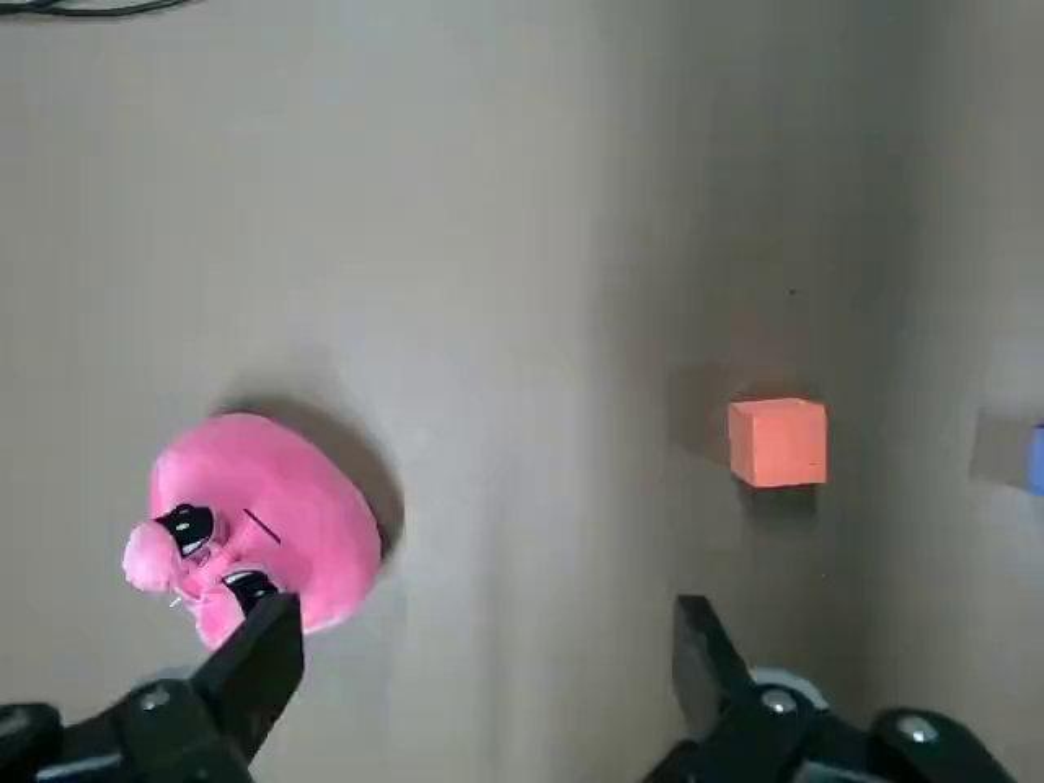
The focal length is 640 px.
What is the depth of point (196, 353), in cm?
56.0
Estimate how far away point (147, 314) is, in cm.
55.6
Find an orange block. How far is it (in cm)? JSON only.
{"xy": [777, 436], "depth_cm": 50.4}
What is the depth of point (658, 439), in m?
0.57
